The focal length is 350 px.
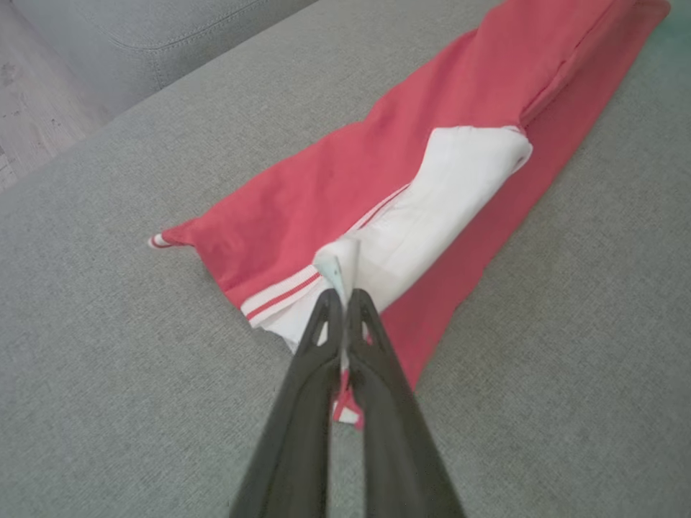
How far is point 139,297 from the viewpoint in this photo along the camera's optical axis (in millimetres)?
207

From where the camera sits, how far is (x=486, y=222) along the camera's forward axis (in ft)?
0.68

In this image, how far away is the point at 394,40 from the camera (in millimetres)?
302

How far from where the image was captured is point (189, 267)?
0.21 m

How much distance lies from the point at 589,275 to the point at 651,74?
0.633 ft

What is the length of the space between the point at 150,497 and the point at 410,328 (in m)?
0.15

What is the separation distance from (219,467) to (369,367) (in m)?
0.13

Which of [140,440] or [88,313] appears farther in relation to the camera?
[88,313]

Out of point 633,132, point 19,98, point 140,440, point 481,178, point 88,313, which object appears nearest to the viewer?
point 481,178

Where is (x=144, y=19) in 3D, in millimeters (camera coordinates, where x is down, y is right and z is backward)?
(-298, -250, -433)

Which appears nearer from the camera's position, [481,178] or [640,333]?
[481,178]

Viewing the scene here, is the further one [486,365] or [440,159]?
[486,365]

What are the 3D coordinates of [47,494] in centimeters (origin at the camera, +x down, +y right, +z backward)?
(11.9, -15.1, -16.3)

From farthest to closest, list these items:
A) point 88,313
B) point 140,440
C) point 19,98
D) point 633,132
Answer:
point 19,98, point 633,132, point 88,313, point 140,440

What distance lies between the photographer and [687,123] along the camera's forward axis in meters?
0.25

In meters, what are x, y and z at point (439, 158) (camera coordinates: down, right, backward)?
(-0.044, 0.041, -0.157)

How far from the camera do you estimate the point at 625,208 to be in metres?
0.22

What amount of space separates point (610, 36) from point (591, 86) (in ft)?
0.20

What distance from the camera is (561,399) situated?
0.567 feet

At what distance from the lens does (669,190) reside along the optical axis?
22.3 centimetres

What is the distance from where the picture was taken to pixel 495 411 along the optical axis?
0.559 ft

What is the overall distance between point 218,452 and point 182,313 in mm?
79

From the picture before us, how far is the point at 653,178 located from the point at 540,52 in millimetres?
115
